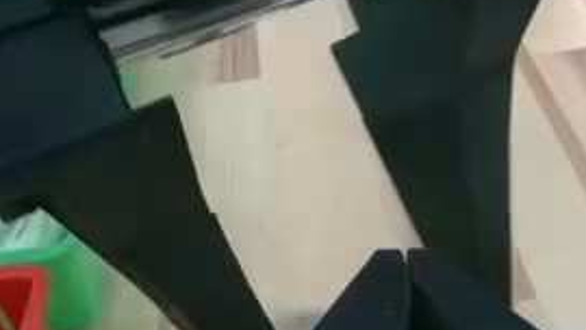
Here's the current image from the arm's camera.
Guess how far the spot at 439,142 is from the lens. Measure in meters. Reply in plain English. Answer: 0.144 meters or so.
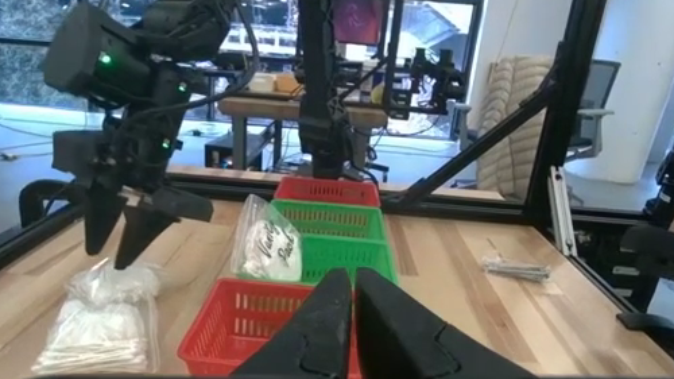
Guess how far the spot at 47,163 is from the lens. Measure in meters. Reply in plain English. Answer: 3.455 meters or so.
